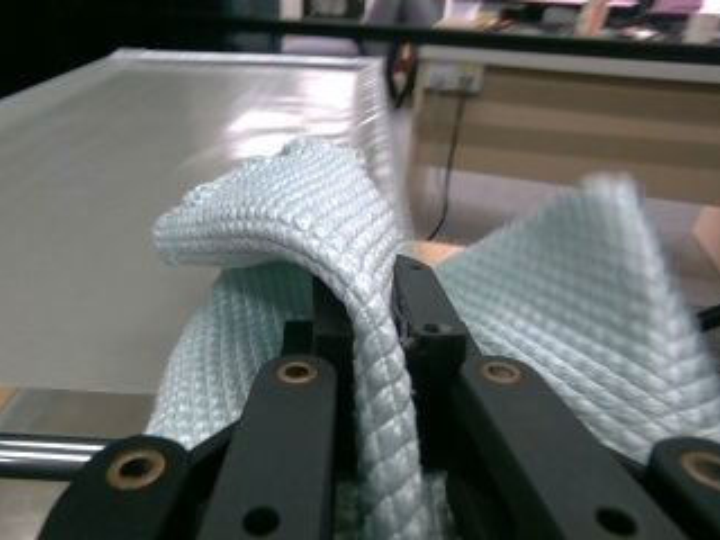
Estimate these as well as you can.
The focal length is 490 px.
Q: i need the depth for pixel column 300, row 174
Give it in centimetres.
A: Somewhere near 11.9 centimetres.
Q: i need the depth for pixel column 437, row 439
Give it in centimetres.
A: Somewhere near 7.9 centimetres.
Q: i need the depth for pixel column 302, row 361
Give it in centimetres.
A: Somewhere near 7.4 centimetres.
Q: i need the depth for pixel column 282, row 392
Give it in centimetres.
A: Somewhere near 6.7 centimetres.
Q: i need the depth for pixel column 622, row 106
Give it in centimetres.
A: Somewhere near 145.4 centimetres.
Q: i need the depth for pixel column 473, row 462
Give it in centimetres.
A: Somewhere near 6.9 centimetres.
